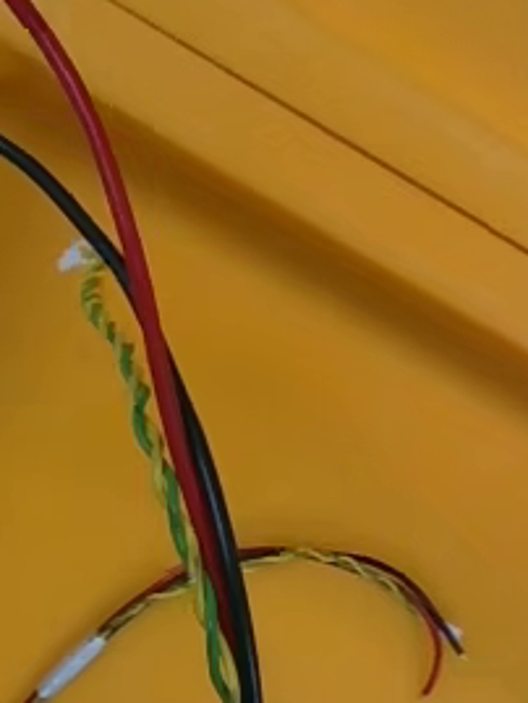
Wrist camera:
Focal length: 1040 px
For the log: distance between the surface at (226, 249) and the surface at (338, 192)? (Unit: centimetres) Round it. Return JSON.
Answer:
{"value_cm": 7}
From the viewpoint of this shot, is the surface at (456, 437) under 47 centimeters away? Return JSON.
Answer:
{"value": true}
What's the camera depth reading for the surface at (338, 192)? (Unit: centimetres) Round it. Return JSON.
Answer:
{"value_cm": 18}
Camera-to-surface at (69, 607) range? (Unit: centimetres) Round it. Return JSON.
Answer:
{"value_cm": 26}
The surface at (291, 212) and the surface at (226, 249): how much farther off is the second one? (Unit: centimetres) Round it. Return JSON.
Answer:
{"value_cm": 6}
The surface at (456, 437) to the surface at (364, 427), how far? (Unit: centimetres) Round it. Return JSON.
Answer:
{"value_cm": 2}
